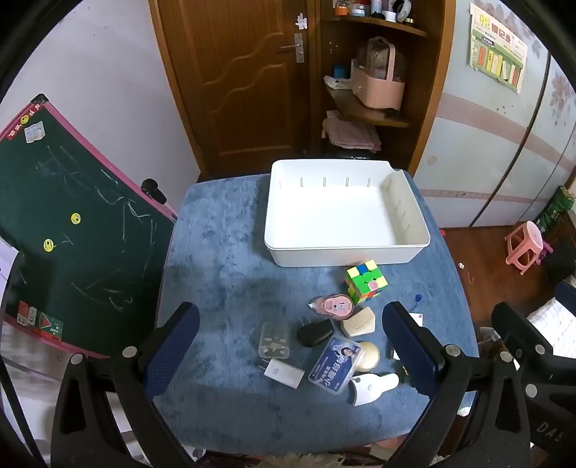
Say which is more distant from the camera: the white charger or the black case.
black case
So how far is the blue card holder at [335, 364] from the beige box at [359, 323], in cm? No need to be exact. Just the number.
8
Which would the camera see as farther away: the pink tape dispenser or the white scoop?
pink tape dispenser
